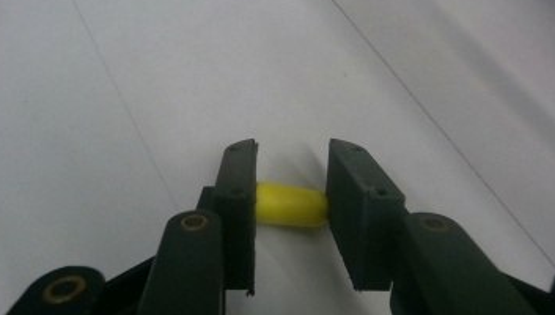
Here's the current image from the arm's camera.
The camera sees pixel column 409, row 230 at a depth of 6.7 cm.
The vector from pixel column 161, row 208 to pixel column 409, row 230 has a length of 7.8 cm.
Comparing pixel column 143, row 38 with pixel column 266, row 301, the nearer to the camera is pixel column 266, row 301.
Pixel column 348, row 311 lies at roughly 10.4 cm from the camera.
